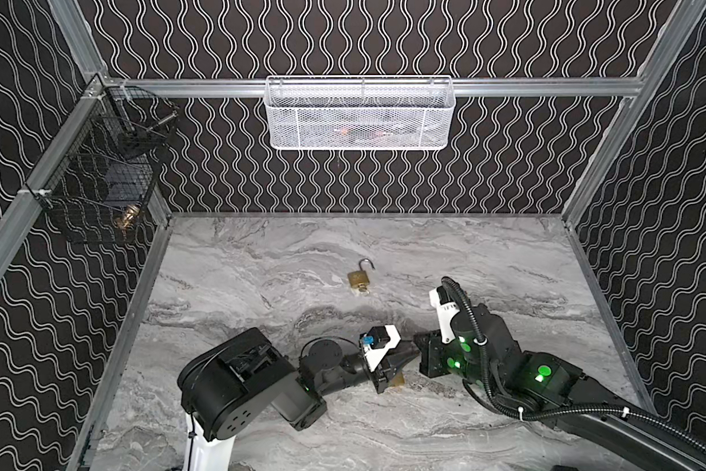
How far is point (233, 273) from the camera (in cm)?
110.3
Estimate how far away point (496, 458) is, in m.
0.82
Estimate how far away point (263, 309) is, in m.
1.04
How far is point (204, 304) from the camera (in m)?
1.05
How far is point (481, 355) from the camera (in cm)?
56.0
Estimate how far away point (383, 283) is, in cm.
108.7
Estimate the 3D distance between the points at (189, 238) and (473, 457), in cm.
88.5
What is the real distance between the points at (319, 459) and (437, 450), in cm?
23.0
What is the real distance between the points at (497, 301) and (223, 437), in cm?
76.2
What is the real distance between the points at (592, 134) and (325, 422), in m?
0.94
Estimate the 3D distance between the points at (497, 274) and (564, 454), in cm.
44.0
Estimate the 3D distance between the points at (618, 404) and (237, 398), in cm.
44.6
